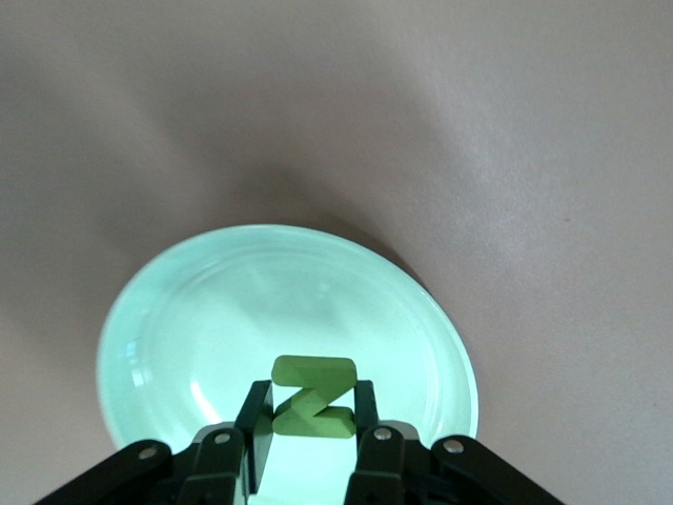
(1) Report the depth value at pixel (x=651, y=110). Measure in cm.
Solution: 17.3 centimeters from the camera.
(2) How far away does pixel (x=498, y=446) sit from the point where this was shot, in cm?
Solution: I'd say 22.7 centimeters.
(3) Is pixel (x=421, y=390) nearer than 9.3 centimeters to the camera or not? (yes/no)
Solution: no
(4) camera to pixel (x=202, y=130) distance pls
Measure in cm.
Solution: 19.6 centimeters from the camera.
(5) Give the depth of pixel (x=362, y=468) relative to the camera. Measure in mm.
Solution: Maybe 100 millimeters.
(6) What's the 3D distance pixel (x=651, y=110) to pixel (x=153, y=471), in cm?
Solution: Approximately 22.7 centimeters.
